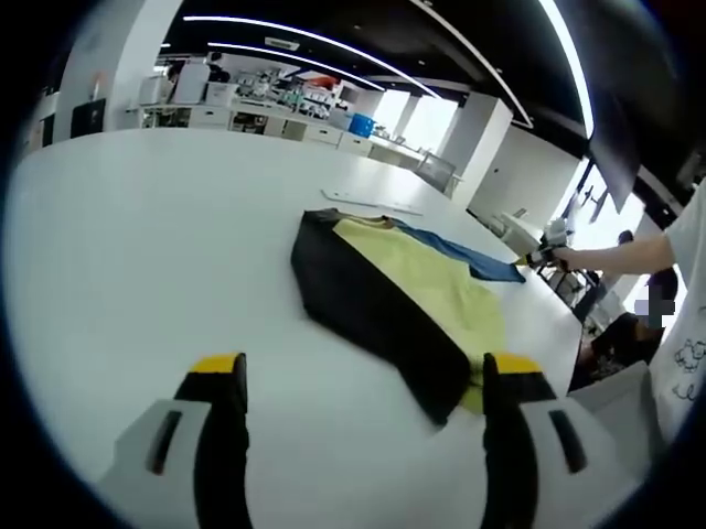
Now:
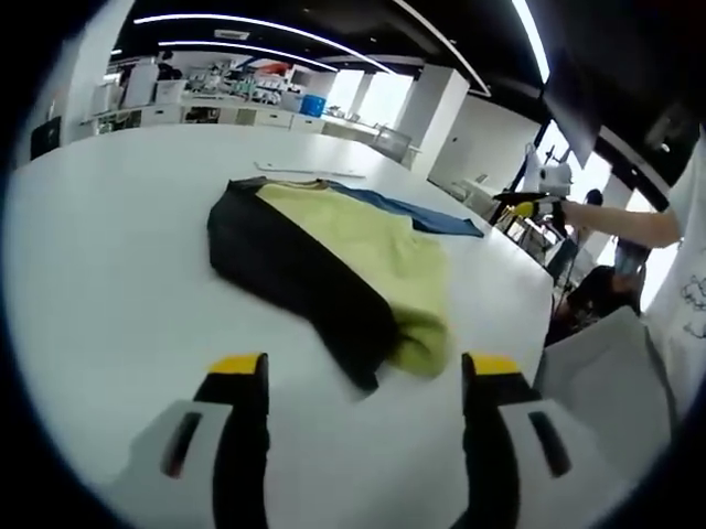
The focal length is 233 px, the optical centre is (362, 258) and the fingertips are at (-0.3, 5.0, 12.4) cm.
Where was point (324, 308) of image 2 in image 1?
[406, 353]
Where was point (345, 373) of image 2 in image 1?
[423, 413]
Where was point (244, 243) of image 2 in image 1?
[327, 281]
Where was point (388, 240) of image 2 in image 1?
[452, 287]
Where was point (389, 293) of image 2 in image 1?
[459, 341]
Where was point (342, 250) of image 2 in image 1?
[416, 295]
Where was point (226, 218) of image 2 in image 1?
[308, 254]
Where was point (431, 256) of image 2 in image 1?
[487, 305]
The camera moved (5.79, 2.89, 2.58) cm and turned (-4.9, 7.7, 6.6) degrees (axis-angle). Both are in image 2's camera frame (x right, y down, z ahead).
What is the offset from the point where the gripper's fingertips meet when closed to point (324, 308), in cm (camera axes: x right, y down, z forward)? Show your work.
Match in image 1: (406, 353)
Lens distortion: too large to triangulate
Depth ≈ 19.4 cm
Right of the camera = (x − centre x) × depth / focal length = (324 − 362) × 19.4 / 233 = -3.2 cm
Down from the camera = (y − centre y) × depth / focal length = (308 − 258) × 19.4 / 233 = 4.2 cm
Offset = (right, down, depth) − fingertips = (-3.2, 4.2, 19.4) − (-0.3, 5.0, 12.4) = (-2.9, -0.8, 7.0) cm
Would the fingertips close on that exact spot? no
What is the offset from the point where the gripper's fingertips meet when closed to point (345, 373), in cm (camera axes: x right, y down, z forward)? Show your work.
Match in image 1: (423, 413)
Lens distortion: too large to triangulate
Depth ≈ 16.0 cm
Right of the camera ≈ -1.3 cm
Down from the camera ≈ 8.7 cm
Offset = (right, down, depth) − fingertips = (-1.3, 8.7, 16.0) − (-0.3, 5.0, 12.4) = (-1.0, 3.7, 3.6) cm
Would the fingertips close on that exact spot? no
